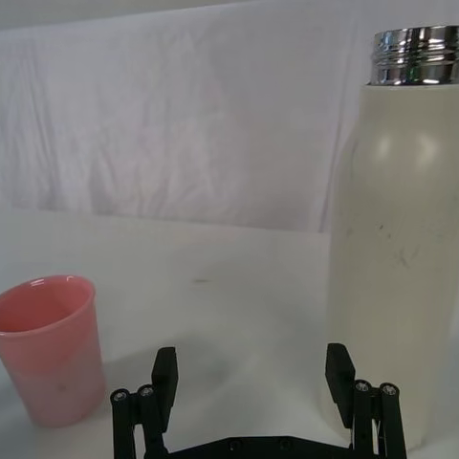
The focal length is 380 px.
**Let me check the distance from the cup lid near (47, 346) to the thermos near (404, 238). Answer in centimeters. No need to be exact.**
20 centimeters

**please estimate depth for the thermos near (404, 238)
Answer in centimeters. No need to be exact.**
17 centimeters

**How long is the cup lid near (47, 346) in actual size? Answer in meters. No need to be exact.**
0.10 meters

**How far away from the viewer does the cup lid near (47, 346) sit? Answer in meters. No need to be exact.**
0.22 meters

